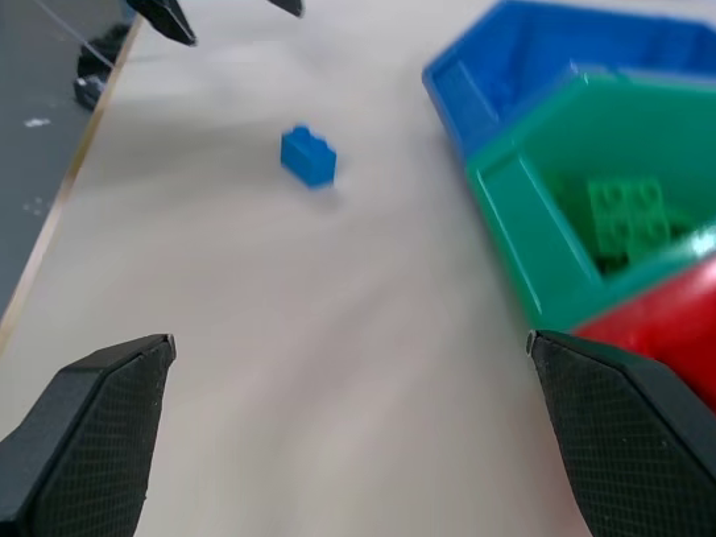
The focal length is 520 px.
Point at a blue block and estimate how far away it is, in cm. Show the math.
Pixel: (309, 157)
Opposite edges: (282, 135), (332, 178)
Apparent size = √((332 − 282)² + (178 − 135)²) = 66 px
Physical size ≈ 3.4 cm
Distance = focal length × physical size / apparent size = 520 × 3.4 / 66 = 26.8 cm
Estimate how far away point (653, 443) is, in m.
0.07
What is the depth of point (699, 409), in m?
0.07
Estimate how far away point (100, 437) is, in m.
0.07
